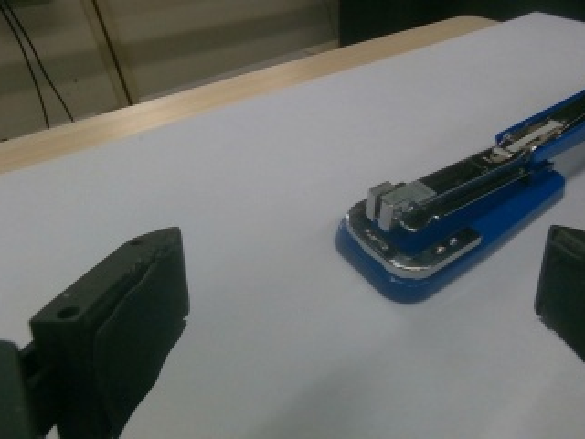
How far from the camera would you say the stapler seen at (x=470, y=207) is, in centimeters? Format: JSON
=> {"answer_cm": 18.6}
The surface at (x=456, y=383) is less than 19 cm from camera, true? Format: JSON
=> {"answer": true}
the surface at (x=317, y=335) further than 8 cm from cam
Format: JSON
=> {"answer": true}
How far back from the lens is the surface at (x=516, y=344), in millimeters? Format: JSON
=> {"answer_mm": 152}
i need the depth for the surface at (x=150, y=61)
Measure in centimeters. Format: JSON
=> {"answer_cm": 133.0}
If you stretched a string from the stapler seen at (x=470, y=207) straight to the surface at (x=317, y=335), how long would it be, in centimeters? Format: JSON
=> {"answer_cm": 9.6}
